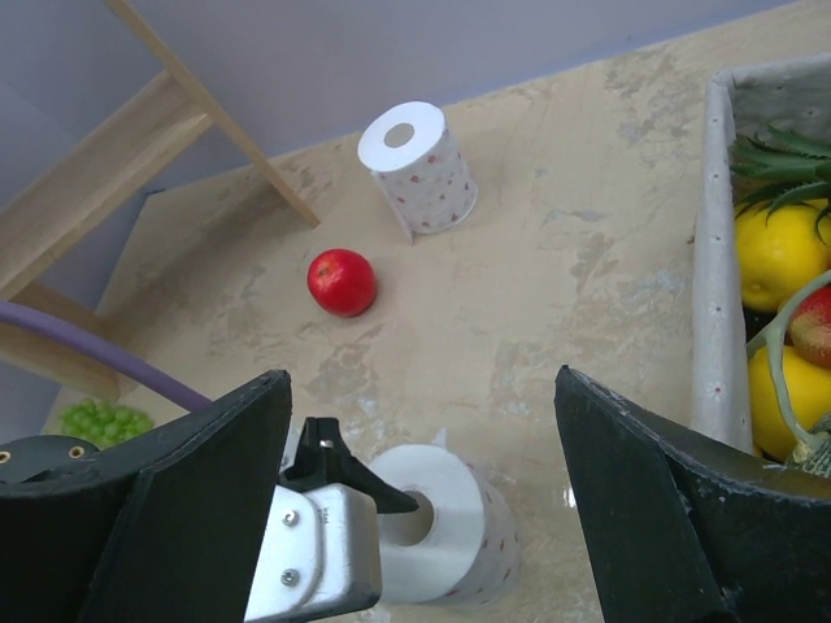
**Question:** Tearing strips off a print of this image starting at its top, which of the red apple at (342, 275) or the bare white roll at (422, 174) is torn away first?
**Answer:** the bare white roll

**Question:** Turn the image a quarter turn anticlockwise: which of the bare white roll or the red apple is then nearer the left-hand edge?
**Answer:** the bare white roll

